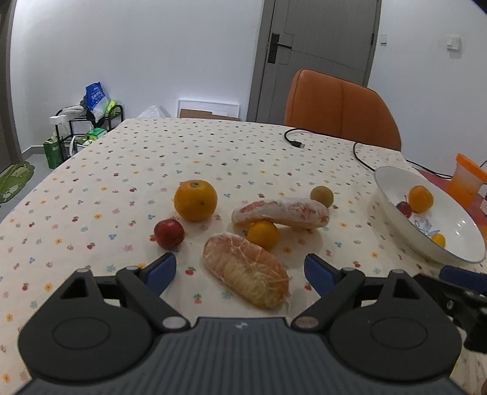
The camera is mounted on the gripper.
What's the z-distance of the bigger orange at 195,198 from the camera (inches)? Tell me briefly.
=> The camera is separated from the bigger orange at 195,198 by 7.3 in.
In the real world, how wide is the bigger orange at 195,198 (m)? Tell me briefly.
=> Measured across, the bigger orange at 195,198 comes to 0.038 m.
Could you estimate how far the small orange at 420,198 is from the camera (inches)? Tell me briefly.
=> The small orange at 420,198 appears at a camera distance of 9.7 in.
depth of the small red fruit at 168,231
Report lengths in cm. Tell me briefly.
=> The small red fruit at 168,231 lies at roughly 16.3 cm from the camera.
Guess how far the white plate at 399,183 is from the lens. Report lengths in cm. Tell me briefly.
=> Measured from the camera, the white plate at 399,183 is 28.9 cm away.
